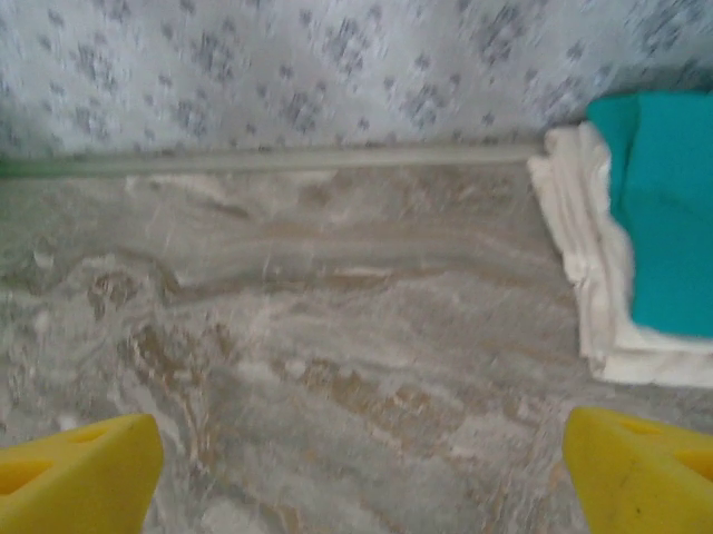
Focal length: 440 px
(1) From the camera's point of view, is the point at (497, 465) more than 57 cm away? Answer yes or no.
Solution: no
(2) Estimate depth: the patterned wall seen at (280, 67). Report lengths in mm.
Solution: 366
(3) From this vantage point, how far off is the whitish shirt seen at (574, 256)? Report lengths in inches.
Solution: 12.7
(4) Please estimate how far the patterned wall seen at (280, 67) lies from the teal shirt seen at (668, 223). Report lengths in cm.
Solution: 31.7
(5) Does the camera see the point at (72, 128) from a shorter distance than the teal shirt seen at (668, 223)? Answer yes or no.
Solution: no
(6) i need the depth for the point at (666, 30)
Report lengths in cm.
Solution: 30.7
